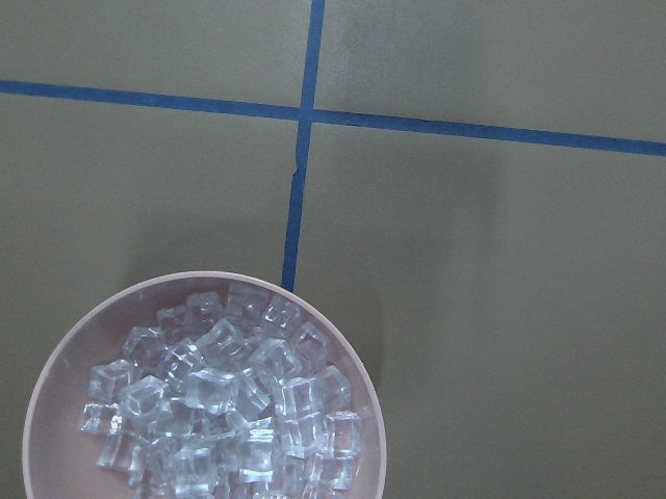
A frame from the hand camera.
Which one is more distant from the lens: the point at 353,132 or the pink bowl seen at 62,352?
The point at 353,132.

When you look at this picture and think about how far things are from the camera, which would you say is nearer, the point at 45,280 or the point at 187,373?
The point at 187,373.

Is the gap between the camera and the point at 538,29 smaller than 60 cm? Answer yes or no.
Yes.

